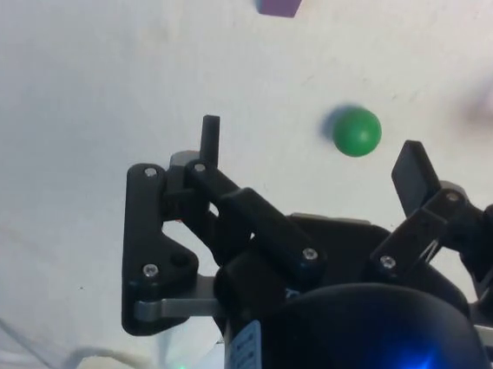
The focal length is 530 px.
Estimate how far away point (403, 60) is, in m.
0.459
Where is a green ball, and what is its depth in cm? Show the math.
Pixel: (357, 130)
Edges: (332, 132), (380, 132)
Apparent size = 380 - 332 = 48 px
Physical size ≈ 4.2 cm
Distance from the camera = focal length × physical size / apparent size = 530 × 4.2 / 48 = 46.4 cm
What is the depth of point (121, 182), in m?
0.554
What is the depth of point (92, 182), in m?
0.554
